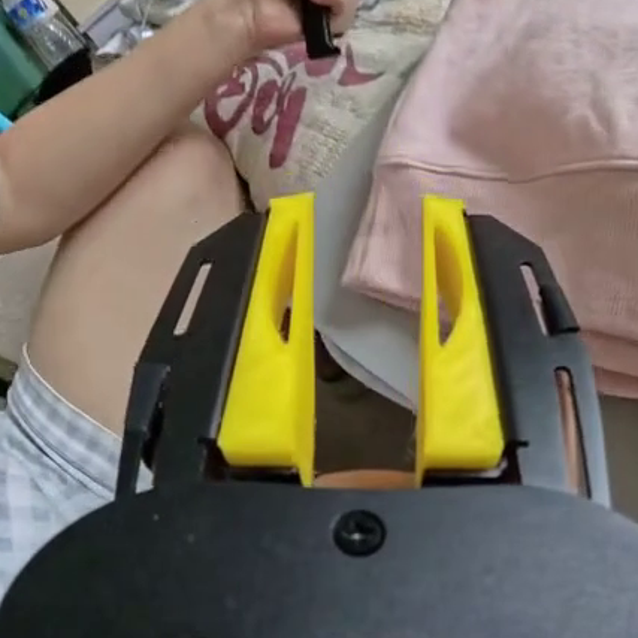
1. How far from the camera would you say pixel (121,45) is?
779mm
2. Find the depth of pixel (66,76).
721mm
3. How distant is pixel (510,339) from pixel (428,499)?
37mm
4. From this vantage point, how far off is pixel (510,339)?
76mm
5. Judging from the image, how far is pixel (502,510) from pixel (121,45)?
1079mm
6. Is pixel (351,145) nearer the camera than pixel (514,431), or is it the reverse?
Pixel (514,431)
